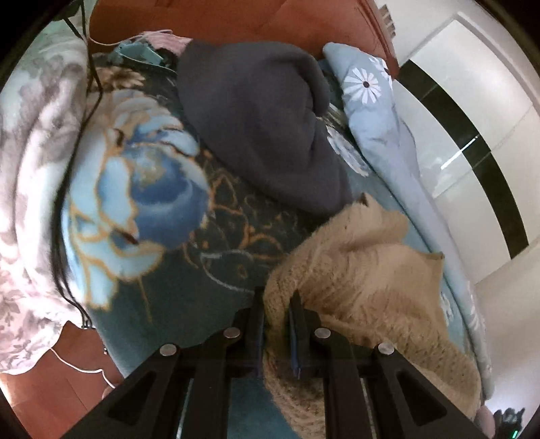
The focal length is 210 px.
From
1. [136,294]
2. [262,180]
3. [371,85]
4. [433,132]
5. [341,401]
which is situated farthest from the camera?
[433,132]

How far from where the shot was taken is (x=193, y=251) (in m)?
0.125

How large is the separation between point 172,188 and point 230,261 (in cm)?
6.6

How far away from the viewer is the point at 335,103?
21.58 inches

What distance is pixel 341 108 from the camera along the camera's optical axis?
0.550m

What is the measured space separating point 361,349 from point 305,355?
0.023 metres

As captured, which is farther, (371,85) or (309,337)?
(371,85)

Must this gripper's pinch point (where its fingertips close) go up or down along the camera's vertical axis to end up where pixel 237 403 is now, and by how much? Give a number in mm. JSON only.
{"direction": "down", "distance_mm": 62}

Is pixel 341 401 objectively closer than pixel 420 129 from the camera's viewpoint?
Yes

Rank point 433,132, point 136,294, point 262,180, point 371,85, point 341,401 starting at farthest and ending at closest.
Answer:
point 433,132, point 371,85, point 262,180, point 136,294, point 341,401

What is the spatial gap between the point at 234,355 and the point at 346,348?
0.040 metres

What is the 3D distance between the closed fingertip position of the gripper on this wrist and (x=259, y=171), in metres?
0.103

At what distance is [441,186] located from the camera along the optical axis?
134.4cm

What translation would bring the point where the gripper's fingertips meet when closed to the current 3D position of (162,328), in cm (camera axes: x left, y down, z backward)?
(5.9, 1.4, 3.8)

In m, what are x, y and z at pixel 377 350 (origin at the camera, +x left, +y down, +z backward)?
(-0.038, 0.041, -0.061)

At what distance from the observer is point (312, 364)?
0.061 metres

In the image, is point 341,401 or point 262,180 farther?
point 262,180

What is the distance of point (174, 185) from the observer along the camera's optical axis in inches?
5.19

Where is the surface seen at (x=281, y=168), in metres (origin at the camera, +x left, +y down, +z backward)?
(-0.008, -0.063, -0.183)

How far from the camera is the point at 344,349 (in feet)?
0.205

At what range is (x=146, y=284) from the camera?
9.9 centimetres

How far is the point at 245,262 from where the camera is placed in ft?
0.472

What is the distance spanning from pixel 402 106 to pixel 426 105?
0.796 ft

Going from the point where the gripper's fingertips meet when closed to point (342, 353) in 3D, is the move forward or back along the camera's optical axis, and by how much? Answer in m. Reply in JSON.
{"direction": "back", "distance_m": 0.071}

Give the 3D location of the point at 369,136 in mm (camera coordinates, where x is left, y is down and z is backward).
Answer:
(-314, -328, -568)

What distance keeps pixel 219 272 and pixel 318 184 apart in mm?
130

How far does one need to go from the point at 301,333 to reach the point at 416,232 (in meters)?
0.647
